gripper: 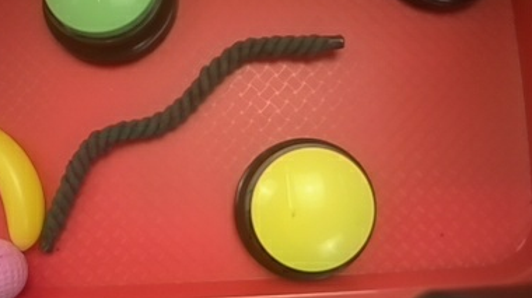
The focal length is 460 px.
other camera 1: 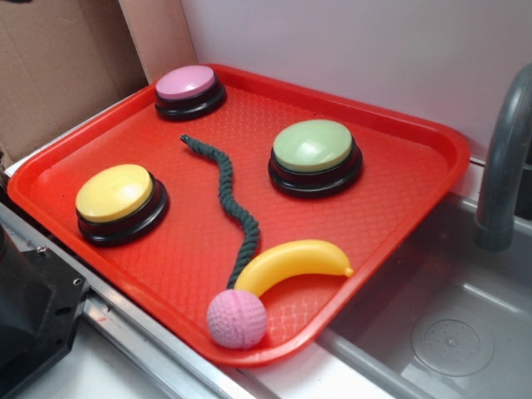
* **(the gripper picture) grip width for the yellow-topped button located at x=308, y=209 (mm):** 78
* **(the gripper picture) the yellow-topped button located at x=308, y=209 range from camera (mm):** 258
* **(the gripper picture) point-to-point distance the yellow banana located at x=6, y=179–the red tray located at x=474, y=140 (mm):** 299
